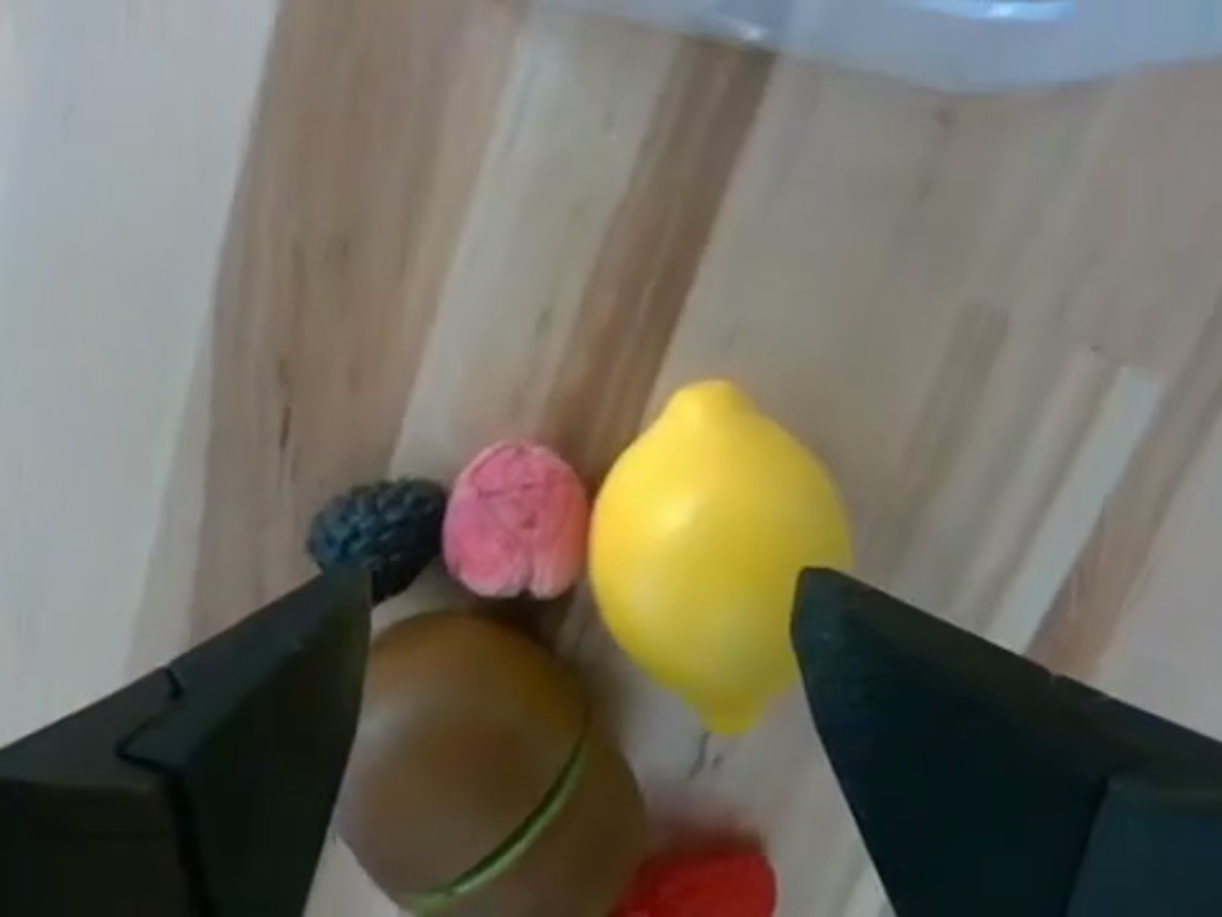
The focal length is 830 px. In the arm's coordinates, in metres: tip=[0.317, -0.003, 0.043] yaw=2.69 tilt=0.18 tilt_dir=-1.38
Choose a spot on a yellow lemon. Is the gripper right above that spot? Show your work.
Yellow lemon: pixel (714, 551)
Where the gripper would land: (606, 538)
Gap right in the picture ≈ 0.017 m
Gap up in the picture ≈ 0.002 m
Picture right, in the arm's axes = (cos(yaw), sin(yaw)) = (cos(2.69), sin(2.69)) = (-0.900, 0.436)
Picture up, in the arm's axes = (-sin(yaw), cos(yaw)) = (-0.436, -0.900)
Move = gap right · picture right + gap up · picture up = 0.017 · (-0.900, 0.436) + 0.002 · (-0.436, -0.900) = (-0.016, 0.006) m
Target = tip + move = (0.317, -0.003) + (-0.016, 0.006) = (0.301, 0.003) m
Distance to move = √((-0.016)² + 0.006²) = 0.017 m
Lined up (within 0.02 m)? 0.017 < 0.02, so yes
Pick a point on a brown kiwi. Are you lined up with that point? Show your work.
Brown kiwi: pixel (479, 762)
Where the gripper would land: (606, 538)
Gap right in the picture ≈ -0.021 m
Gap up in the picture ≈ -0.036 m
Picture right, in the arm's axes = (cos(yaw), sin(yaw)) = (cos(2.69), sin(2.69)) = (-0.900, 0.436)
Picture up, in the arm's axes = (-sin(yaw), cos(yaw)) = (-0.436, -0.900)
Move = gap right · picture right + gap up · picture up = -0.021 · (-0.900, 0.436) + (-0.036) · (-0.436, -0.900) = (0.035, 0.023) m
Target = tip + move = (0.317, -0.003) + (0.035, 0.023) = (0.352, 0.020) m
Distance to move = √(0.035² + 0.023²) = 0.042 m
Lined up (within 0.02 m)? 0.042 ≥ 0.02, so no
